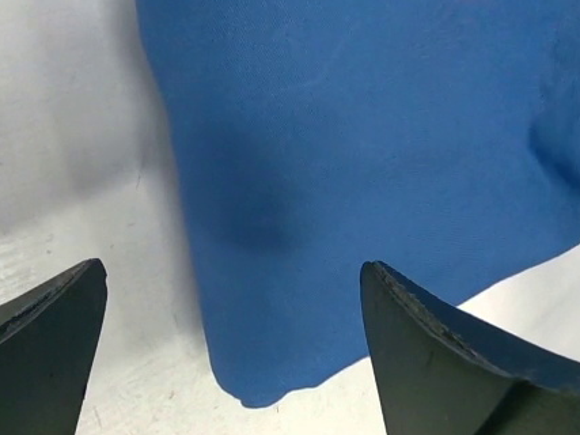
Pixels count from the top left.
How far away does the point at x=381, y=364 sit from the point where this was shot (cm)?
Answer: 13.1 cm
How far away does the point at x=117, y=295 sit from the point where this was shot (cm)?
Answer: 21.7 cm
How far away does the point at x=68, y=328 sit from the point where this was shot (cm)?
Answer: 11.7 cm
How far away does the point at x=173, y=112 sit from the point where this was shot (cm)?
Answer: 18.5 cm
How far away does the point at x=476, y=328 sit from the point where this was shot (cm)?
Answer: 9.7 cm
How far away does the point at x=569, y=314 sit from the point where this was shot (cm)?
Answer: 51.9 cm
